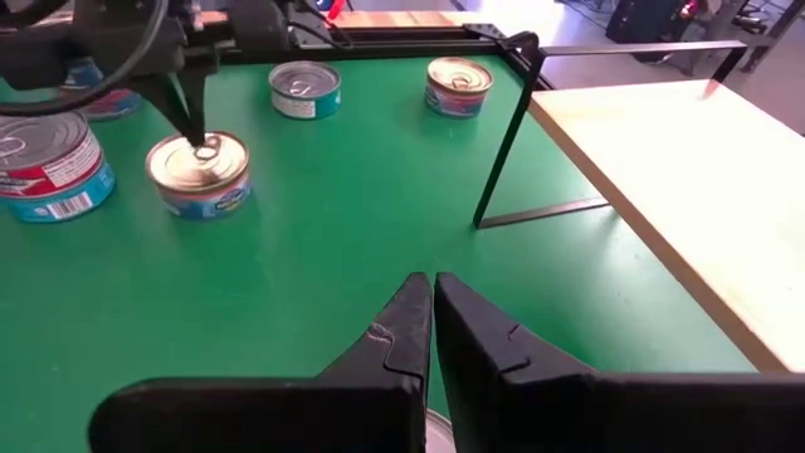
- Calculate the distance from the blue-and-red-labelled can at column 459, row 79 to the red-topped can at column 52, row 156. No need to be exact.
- 17 in
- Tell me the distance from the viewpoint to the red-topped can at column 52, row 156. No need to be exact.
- 12 in
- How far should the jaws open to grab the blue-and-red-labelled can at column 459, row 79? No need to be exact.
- 3 in
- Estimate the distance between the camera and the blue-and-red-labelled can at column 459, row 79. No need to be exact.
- 21 in
